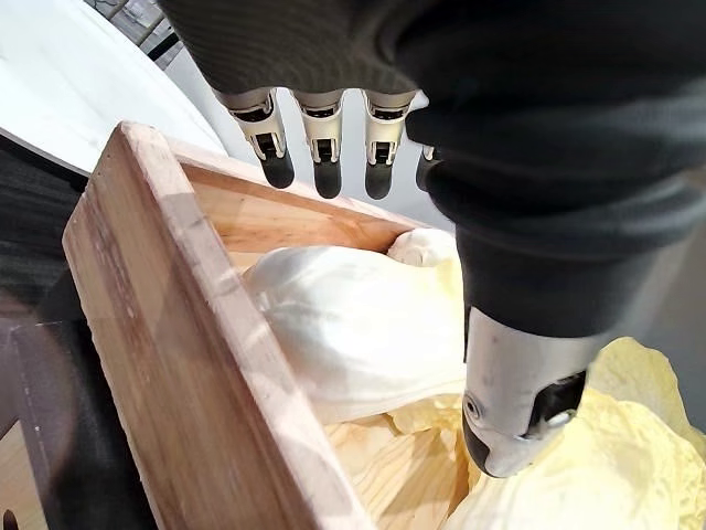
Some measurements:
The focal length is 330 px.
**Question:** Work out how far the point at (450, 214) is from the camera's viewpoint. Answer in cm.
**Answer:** Roughly 6.5 cm

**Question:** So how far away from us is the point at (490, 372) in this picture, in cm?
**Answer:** Roughly 8.2 cm

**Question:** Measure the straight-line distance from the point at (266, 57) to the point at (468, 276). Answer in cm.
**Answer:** Roughly 6.7 cm

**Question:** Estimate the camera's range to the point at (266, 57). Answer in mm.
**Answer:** Roughly 75 mm

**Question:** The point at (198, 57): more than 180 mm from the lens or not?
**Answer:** No

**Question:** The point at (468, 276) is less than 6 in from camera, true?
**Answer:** Yes

